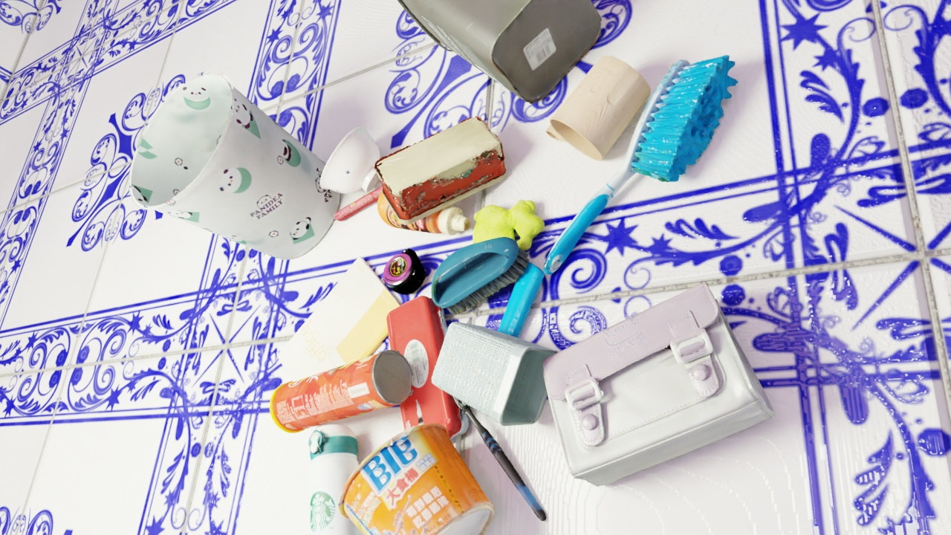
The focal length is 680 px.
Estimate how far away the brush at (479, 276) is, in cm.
87.2
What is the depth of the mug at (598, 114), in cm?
87.7
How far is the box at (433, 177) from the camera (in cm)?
93.5
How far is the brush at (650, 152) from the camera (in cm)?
81.7
